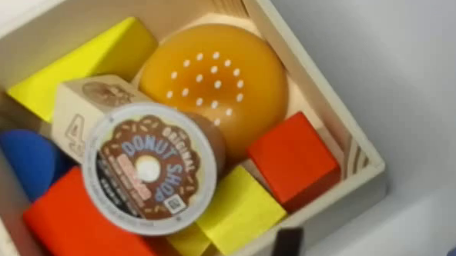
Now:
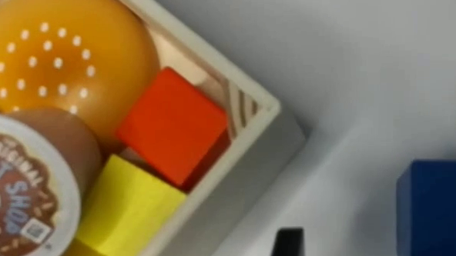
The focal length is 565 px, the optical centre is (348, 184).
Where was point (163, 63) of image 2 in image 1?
[293, 107]
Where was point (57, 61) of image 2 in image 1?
[217, 83]
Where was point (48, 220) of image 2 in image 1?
[186, 198]
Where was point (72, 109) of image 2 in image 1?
[216, 121]
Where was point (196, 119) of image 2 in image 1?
[310, 156]
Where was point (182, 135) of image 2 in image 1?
[297, 165]
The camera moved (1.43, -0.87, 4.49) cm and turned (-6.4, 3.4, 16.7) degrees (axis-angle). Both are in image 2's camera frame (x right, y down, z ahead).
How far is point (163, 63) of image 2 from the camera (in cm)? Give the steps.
Match in image 1: (293, 107)
Lens distortion: small
Corrected for the turn = (293, 107) rotated by (6.4, -3.4, -16.7) degrees = (228, 66)
Parallax in x = 228 − 163 = 65 px
Pixels from centre = 228 − 348 = -120 px
Depth = (focal length × move right − pixels from centre × move ahead) ÷ parallax = (565 × 1.43 − (-120) × 4.49) ÷ 65 = (807.95 − (-538.8)) ÷ 65 = 1346.75 ÷ 65 = 20.7 cm
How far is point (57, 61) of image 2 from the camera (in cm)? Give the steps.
Match in image 1: (217, 83)
Lens distortion: small
Corrected for the turn = (217, 83) rotated by (6.4, -3.4, -16.7) degrees = (144, 64)
Parallax in x = 144 − 57 = 87 px
Pixels from centre = 144 − 348 = -204 px
Depth = (focal length × move right − pixels from centre × move ahead) ÷ parallax = (565 × 1.43 − (-204) × 4.49) ÷ 87 = (807.95 − (-915.96)) ÷ 87 = 1723.91 ÷ 87 = 19.8 cm
